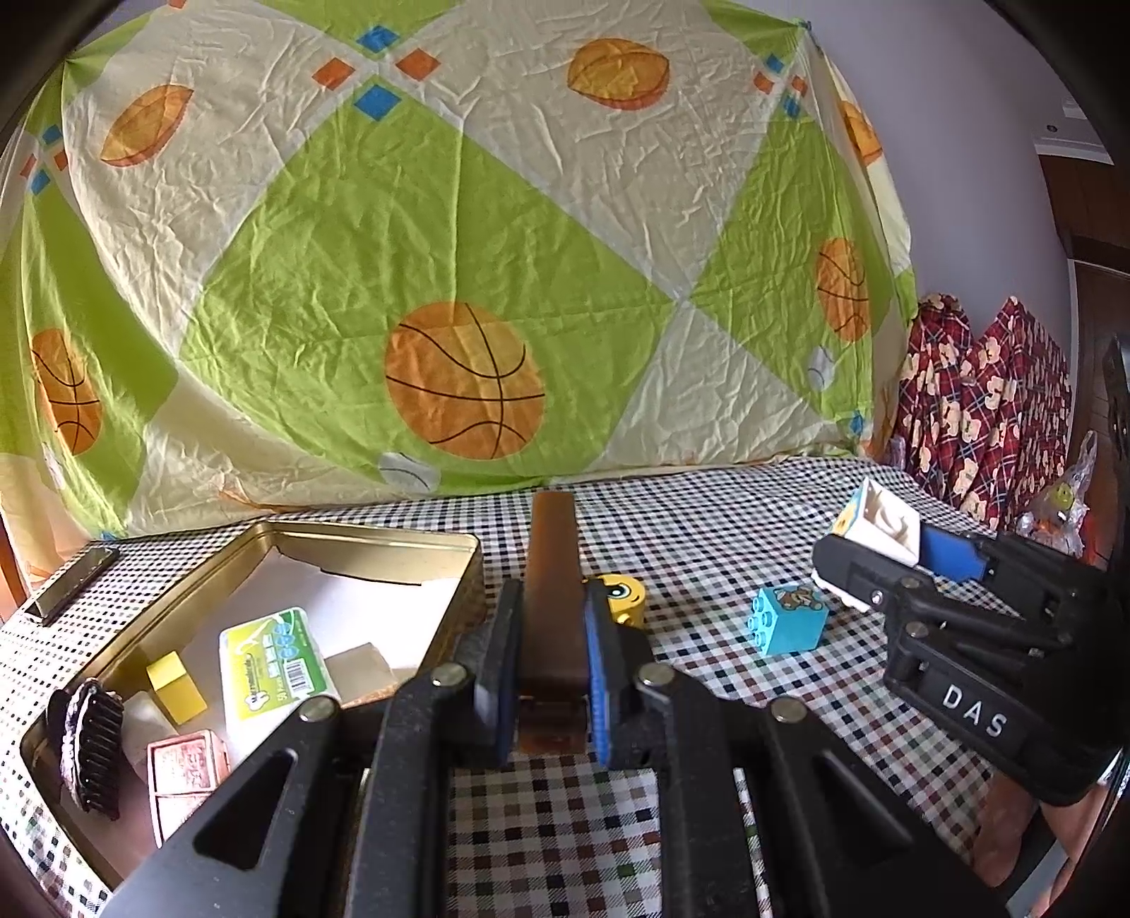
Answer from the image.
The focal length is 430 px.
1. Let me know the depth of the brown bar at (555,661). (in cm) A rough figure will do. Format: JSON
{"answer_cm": 9}
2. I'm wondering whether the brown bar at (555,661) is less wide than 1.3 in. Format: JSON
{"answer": true}
